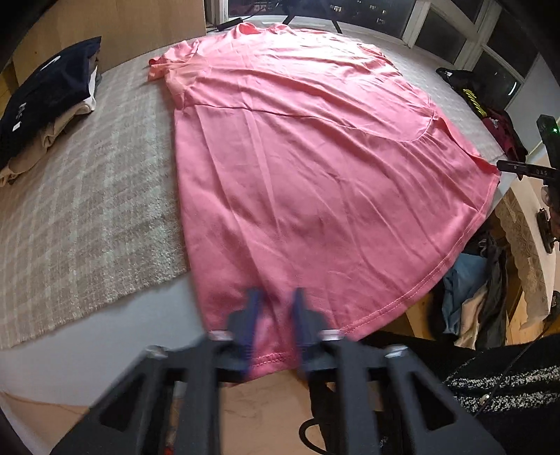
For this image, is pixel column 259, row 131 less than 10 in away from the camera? yep
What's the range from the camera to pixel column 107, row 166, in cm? 14.8 cm
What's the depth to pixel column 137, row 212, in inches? 5.3 in
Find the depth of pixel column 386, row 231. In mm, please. 140 mm
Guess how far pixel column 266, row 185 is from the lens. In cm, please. 14.3 cm
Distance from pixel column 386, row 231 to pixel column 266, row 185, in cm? 9.1 cm
